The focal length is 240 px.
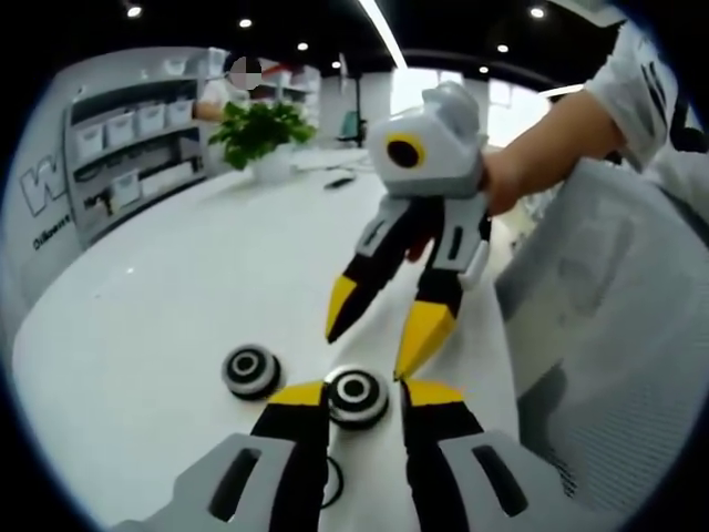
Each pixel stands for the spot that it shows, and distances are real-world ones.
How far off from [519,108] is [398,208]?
5774mm

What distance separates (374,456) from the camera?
0.110 metres

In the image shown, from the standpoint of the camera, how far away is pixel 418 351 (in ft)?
0.391

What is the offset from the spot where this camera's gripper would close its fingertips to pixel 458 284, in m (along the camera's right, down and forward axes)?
(0.053, -0.052, 0.014)

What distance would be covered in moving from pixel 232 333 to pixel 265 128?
654mm

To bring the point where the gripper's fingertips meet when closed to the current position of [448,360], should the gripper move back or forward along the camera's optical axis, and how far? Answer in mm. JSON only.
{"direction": "forward", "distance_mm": 52}

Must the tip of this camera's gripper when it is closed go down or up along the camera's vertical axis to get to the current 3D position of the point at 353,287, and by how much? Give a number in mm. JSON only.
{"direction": "up", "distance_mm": 48}

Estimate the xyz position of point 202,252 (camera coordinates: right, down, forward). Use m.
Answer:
(-0.261, -0.034, 0.322)

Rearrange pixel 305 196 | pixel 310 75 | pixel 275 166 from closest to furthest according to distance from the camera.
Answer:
pixel 305 196
pixel 275 166
pixel 310 75

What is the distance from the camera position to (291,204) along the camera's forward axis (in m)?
0.487

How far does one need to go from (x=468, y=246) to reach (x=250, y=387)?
0.165m

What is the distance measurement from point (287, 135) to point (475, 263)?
0.725m

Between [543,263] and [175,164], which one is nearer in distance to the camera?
[543,263]

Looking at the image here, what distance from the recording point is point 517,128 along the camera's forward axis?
355.3cm

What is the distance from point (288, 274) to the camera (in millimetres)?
266

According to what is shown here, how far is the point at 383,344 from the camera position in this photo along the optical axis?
18.4cm

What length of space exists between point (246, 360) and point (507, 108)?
5.837 metres

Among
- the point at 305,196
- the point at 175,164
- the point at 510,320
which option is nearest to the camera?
the point at 510,320

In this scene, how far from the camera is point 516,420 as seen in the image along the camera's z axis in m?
0.116

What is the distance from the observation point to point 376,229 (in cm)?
18.6

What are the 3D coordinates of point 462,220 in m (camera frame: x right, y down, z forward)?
(0.066, -0.035, 0.143)

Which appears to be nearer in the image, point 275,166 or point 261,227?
point 261,227

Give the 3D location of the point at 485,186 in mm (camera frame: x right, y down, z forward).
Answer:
(102, -71, 165)

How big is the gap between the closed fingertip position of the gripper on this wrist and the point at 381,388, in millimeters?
24

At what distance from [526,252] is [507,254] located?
1883mm

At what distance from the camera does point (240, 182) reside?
0.792 meters

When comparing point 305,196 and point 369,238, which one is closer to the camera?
point 369,238
